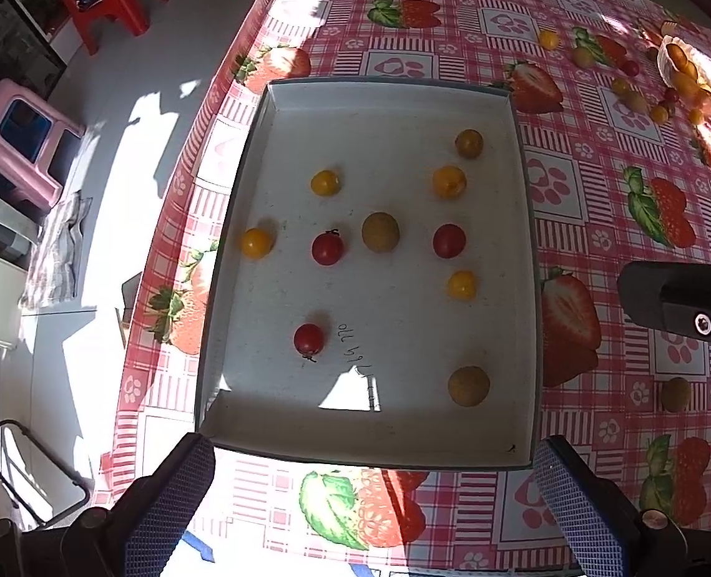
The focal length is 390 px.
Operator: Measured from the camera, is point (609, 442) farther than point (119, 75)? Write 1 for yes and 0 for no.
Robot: 0
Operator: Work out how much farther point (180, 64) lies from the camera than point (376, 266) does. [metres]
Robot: 0.933 metres
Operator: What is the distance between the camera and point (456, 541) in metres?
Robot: 0.205 metres
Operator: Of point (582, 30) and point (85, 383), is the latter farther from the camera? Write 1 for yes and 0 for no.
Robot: 1
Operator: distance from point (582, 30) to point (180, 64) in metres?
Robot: 1.387 metres
